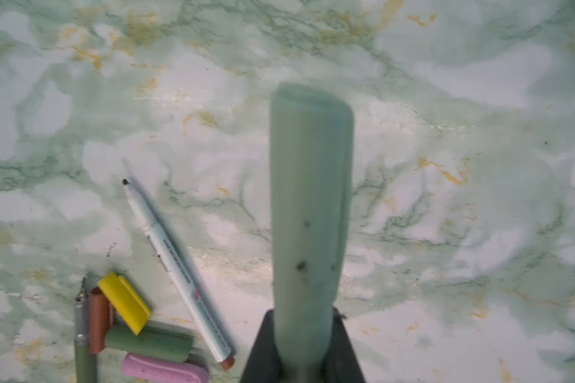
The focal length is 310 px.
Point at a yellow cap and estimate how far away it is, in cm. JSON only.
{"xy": [115, 287], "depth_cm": 20.4}
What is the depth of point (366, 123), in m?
0.17
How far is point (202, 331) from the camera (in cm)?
19.9
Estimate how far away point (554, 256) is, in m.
0.17
